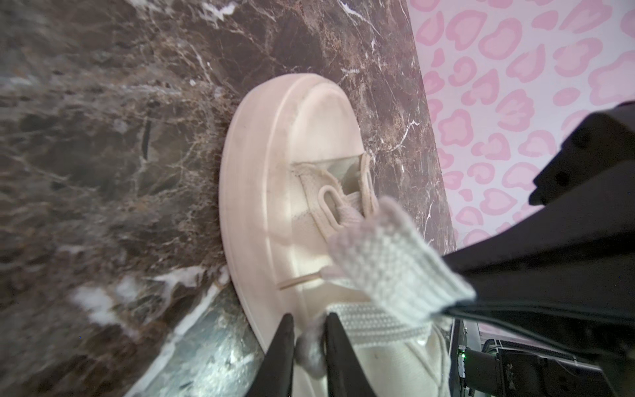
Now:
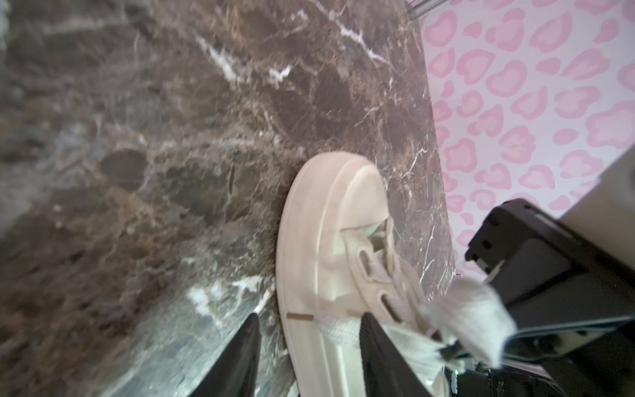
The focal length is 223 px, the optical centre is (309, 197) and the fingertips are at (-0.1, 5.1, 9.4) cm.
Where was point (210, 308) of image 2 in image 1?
[117, 313]
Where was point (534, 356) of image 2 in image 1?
[577, 346]
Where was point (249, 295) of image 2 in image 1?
[184, 292]
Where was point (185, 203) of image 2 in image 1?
[61, 169]
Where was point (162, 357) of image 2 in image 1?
[27, 393]
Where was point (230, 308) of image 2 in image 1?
[153, 312]
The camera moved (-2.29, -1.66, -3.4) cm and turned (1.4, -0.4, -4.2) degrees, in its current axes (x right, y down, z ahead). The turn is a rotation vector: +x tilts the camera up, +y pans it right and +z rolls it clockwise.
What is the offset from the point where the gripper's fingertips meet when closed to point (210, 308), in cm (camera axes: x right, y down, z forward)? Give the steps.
Match in image 1: (117, 313)
Lens distortion: small
Corrected for the turn = (117, 313) rotated by (-1.4, 0.4, 4.2) degrees = (109, 305)
Parallax in x = 109 - 210 = -101 px
Pixels from centre = 109 - 309 = -200 px
Depth = (focal length * move right - pixels from centre * move ahead) / parallax = (223 * (-2.29) - (-200) * (-3.4)) / (-101) = (-510.67 - 680) / (-101) = -1190.67 / (-101) = 11.8 cm
Right of the camera ~ -5.2 cm
Down from the camera ~ 5.5 cm
Offset = (right, down, depth) - fingertips = (-5.2, 5.5, 11.8) - (-0.1, 5.1, 9.4) = (-5.1, 0.4, 2.4) cm
Between the fingers? no
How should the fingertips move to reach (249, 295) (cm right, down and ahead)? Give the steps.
Match in image 1: (184, 292)
Lens distortion: small
Corrected for the turn = (184, 292) rotated by (-1.4, 0.4, 4.2) degrees = (178, 289)
Parallax in x = 178 - 249 = -71 px
Pixels from centre = 178 - 309 = -131 px
Depth = (focal length * move right - pixels from centre * move ahead) / parallax = (223 * (-2.29) - (-131) * (-3.4)) / (-71) = (-510.67 - 445.4) / (-71) = -956.07 / (-71) = 13.5 cm
Right of the camera ~ -3.6 cm
Down from the camera ~ 5.5 cm
Offset = (right, down, depth) - fingertips = (-3.6, 5.5, 13.5) - (-0.1, 5.1, 9.4) = (-3.5, 0.4, 4.1) cm
Between the fingers? no
